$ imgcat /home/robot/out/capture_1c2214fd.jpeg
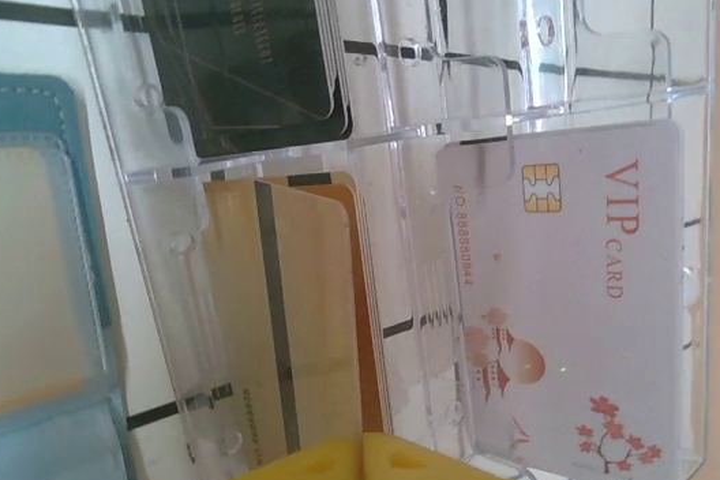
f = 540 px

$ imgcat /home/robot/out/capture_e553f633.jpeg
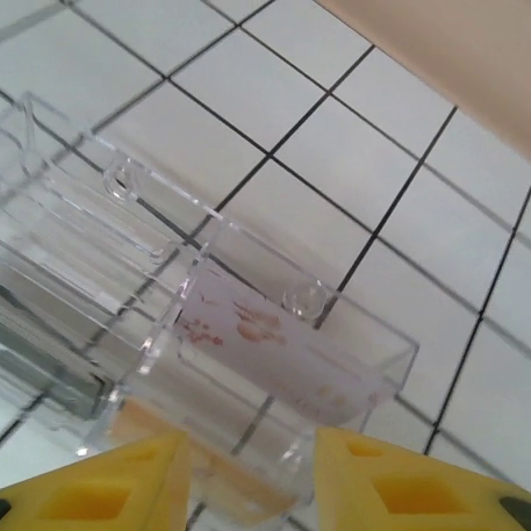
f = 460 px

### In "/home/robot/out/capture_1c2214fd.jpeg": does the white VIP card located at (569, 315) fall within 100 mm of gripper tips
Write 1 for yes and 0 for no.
1

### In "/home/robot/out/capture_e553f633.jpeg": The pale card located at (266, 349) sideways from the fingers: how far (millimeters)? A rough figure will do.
The lateral move that lines the hand up with the pale card located at (266, 349) is 8 mm to the right.

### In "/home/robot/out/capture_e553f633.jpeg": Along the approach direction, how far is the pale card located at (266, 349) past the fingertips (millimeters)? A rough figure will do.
Along the tool axis, the pale card located at (266, 349) sits beyond the tool tip by 95 mm.

